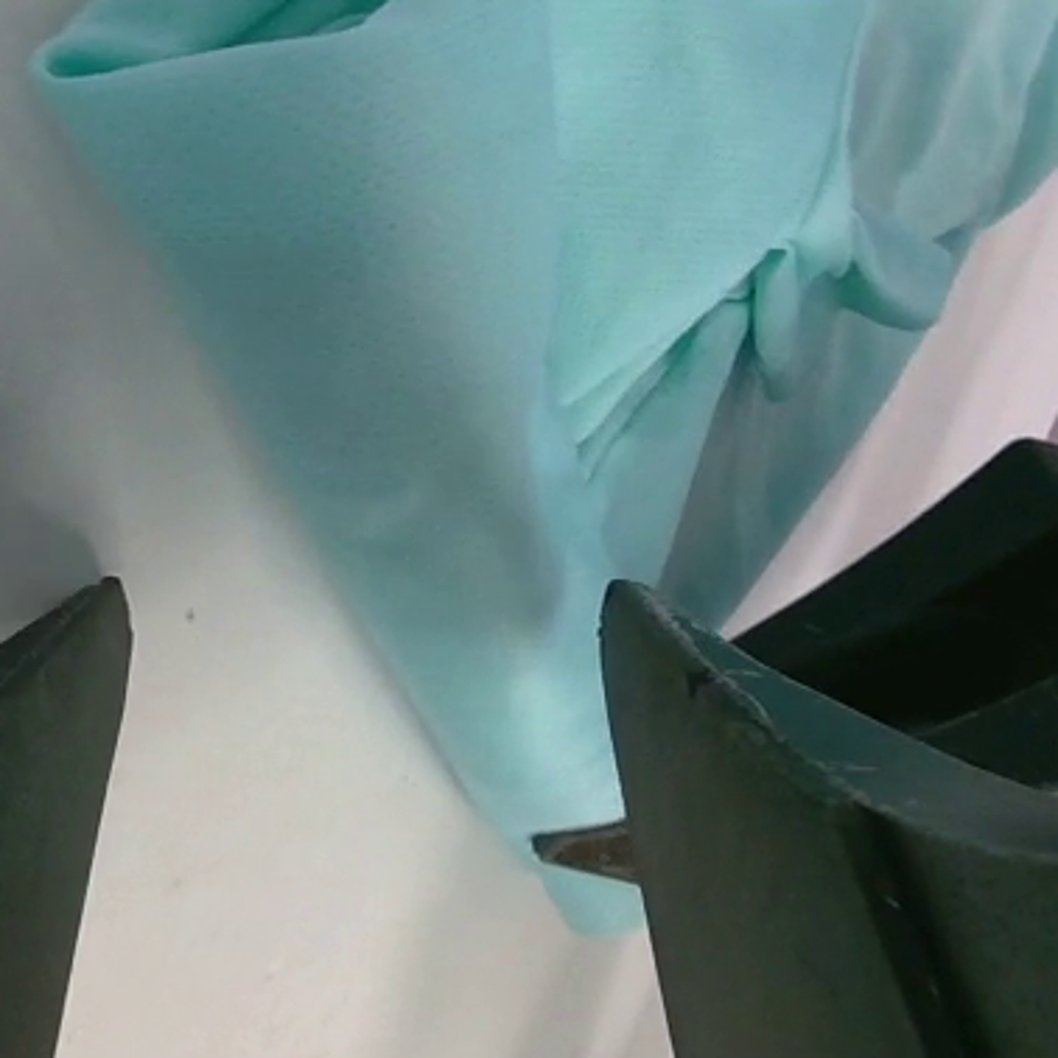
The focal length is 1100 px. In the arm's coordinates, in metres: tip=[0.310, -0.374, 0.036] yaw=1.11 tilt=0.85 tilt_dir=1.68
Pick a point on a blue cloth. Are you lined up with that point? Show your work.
Blue cloth: at (480, 18)
Spot straight below the gripper: (198, 519)
Offset right in the picture ≈ 0.027 m
Offset up in the picture ≈ 0.074 m
Picture right, in the arm's axes = (cos(yaw), sin(yaw)) = (cos(1.11), sin(1.11)) = (0.445, 0.896)
Picture up, in the arm's axes = (-sin(yaw), cos(yaw)) = (-0.896, 0.445)
Move = offset right × picture right + offset up × picture up = 0.027 × (0.445, 0.896) + 0.074 × (-0.896, 0.445) = (-0.054, 0.057) m
Goal = tip + move = (0.310, -0.374) + (-0.054, 0.057) = (0.256, -0.317) m
Length of the move = √((-0.054)² + 0.057²) = 0.079 m
Lined up (within 0.02 m)? 0.079 ≥ 0.02, so no
